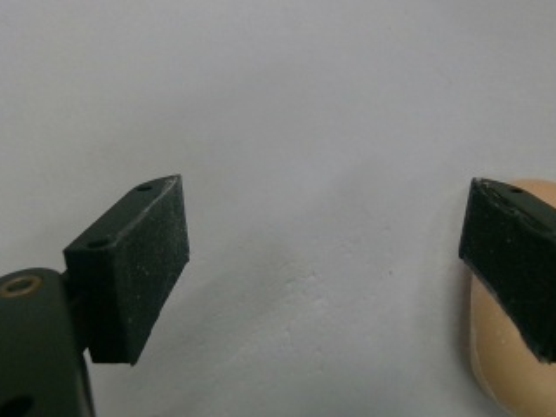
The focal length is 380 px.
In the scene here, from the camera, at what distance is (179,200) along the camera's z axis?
0.103 m

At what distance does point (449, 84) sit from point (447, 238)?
3.42 inches

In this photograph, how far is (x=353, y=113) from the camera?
179 mm

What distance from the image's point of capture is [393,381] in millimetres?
133

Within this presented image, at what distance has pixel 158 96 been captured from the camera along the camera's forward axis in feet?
0.577

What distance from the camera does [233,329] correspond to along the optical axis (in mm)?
138

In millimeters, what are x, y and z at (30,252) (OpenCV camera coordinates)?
(-92, 16, 145)

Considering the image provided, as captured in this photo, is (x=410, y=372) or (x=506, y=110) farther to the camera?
(x=506, y=110)

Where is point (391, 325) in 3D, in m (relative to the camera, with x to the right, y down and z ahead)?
(0.043, 0.045, 0.141)

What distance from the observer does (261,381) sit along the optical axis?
0.431 feet

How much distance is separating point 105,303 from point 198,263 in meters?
0.073

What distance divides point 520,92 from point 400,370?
15.8cm

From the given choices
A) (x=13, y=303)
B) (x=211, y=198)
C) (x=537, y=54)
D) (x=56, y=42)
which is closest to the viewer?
(x=13, y=303)

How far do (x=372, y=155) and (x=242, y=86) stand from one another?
0.230 ft

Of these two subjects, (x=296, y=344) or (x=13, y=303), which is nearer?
(x=13, y=303)

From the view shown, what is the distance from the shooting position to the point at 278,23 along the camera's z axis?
19.9 cm

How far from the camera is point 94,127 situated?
0.549 feet

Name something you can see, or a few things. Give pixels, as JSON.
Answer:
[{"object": "roll", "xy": [532, 365]}]
